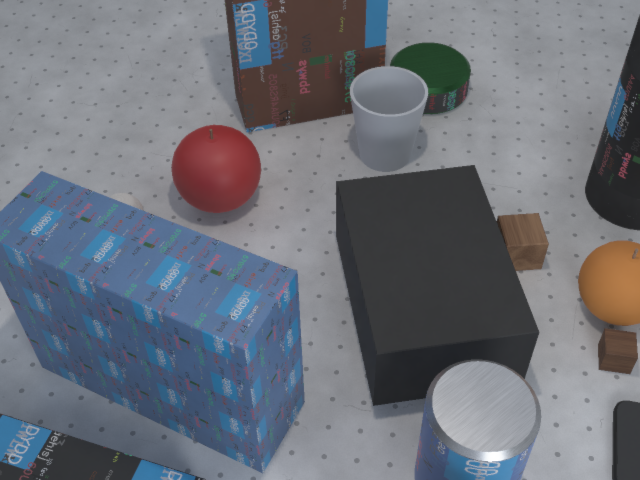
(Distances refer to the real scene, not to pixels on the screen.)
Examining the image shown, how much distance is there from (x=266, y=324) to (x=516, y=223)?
0.306 metres

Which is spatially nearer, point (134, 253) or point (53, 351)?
point (134, 253)

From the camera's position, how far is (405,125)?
0.786 m

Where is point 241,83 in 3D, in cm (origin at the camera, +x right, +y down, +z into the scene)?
(-7.7, -15.3, 83.0)

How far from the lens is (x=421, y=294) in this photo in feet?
2.124

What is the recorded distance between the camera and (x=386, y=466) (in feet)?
2.088

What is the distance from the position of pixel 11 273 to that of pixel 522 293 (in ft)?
1.223

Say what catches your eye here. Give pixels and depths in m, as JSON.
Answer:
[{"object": "cube", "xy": [524, 240], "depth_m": 0.731}]

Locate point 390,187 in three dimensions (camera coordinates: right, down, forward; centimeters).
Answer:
(6.0, -4.5, 72.1)

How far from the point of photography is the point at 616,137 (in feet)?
2.411

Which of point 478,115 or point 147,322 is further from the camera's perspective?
point 478,115

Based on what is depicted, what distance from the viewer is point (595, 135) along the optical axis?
0.870 m

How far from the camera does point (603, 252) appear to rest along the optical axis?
692mm

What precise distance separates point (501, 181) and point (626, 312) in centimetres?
20.1

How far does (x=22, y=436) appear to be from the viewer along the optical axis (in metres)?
0.621

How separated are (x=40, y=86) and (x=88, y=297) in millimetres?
455

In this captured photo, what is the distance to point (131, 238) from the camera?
1.854ft

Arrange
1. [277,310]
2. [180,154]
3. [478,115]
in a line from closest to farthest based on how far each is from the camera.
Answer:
[277,310], [180,154], [478,115]
